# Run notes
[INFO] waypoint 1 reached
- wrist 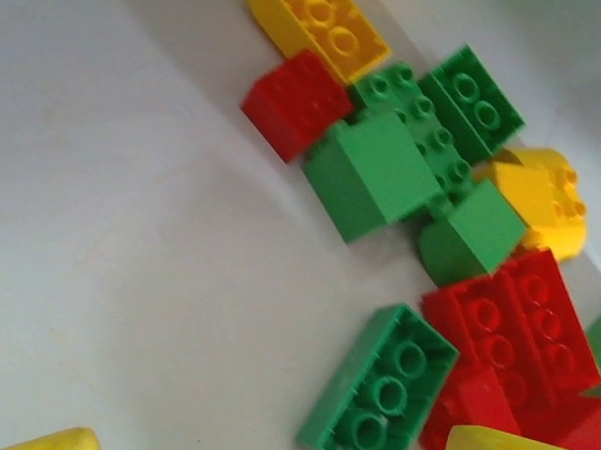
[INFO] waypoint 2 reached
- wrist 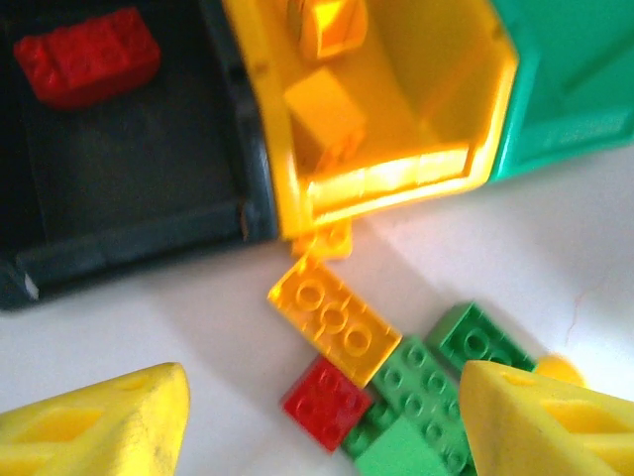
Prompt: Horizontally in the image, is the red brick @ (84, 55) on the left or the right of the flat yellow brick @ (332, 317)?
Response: left

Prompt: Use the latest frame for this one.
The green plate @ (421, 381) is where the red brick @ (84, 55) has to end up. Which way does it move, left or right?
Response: right

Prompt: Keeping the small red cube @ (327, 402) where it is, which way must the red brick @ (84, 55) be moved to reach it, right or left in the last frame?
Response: right

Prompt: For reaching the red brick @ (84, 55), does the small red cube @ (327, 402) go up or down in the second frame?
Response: up

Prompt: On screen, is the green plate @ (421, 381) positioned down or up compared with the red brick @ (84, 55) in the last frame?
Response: down

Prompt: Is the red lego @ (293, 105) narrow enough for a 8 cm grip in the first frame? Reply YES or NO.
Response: YES

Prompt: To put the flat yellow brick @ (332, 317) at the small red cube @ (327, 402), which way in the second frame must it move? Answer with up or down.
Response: down

